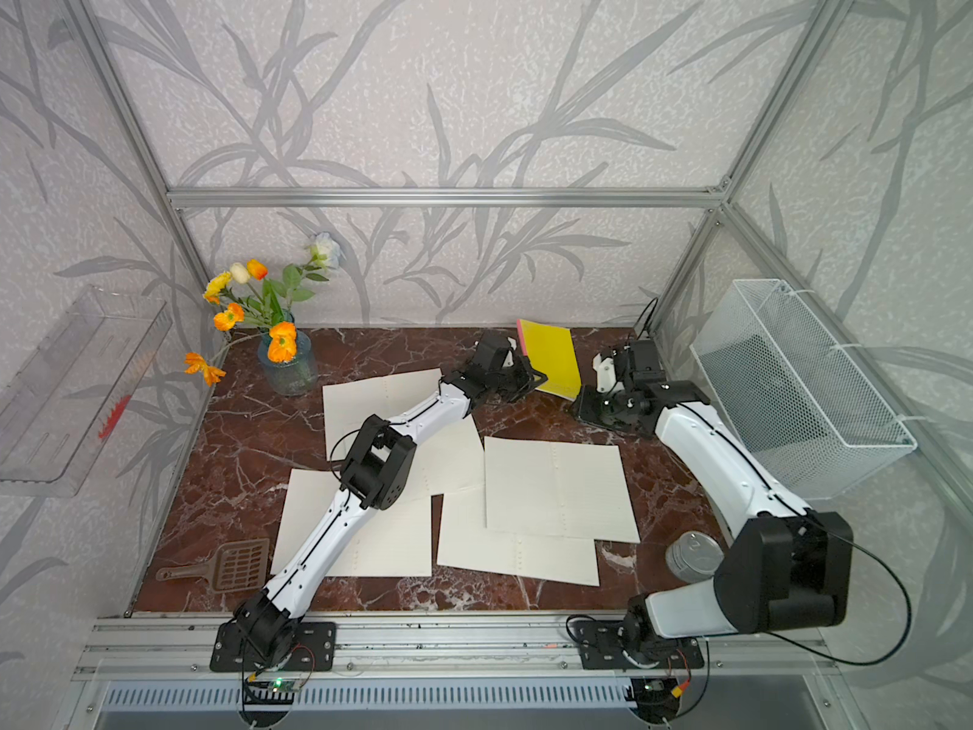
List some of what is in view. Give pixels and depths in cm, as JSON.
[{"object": "purple notebook green spine", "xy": [564, 489], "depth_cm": 92.9}, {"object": "white wire mesh basket", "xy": [826, 439], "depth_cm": 60.7}, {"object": "brown slotted spatula", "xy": [257, 552], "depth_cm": 84.7}, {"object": "glass vase with flowers", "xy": [252, 300], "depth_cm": 95.9}]
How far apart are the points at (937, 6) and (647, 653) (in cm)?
98.1
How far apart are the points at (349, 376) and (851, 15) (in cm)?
112.2
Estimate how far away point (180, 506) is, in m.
0.914
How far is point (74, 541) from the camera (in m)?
0.738
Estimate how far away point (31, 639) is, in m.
0.658
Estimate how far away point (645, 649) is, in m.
0.684
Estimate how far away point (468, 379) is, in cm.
86.2
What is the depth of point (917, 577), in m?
0.614
